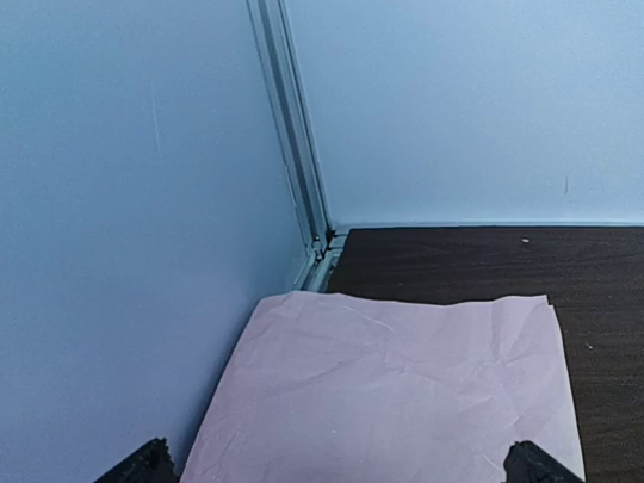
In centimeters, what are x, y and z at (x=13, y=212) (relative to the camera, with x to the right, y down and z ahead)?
(-14.7, -1.6, 15.3)

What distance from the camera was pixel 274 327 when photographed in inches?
13.32

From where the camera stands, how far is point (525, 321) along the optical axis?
28.7cm

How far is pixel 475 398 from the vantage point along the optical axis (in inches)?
9.53

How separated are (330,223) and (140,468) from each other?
17.99 inches

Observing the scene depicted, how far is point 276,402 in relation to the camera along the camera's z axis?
275 millimetres

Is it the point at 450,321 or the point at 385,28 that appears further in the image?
the point at 385,28

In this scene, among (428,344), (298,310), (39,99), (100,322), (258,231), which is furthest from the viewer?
(258,231)

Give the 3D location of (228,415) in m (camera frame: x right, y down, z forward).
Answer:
(-0.070, 0.127, 0.270)

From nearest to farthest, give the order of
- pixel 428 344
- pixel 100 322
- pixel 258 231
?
1. pixel 100 322
2. pixel 428 344
3. pixel 258 231

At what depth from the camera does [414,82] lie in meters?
0.406

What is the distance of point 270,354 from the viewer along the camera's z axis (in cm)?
31.4

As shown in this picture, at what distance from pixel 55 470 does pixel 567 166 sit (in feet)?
1.725

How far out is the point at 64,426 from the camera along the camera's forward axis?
0.167m

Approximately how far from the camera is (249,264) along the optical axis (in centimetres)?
37.4

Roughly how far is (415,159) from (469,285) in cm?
17.2

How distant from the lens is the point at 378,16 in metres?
0.378

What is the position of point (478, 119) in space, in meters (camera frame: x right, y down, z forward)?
(0.170, -0.135, 0.405)

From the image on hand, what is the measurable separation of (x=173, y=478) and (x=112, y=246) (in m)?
0.164

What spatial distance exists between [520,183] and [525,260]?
113 mm

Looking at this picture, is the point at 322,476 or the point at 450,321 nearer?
the point at 322,476

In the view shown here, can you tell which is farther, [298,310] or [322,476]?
[298,310]

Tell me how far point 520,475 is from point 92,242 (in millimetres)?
225
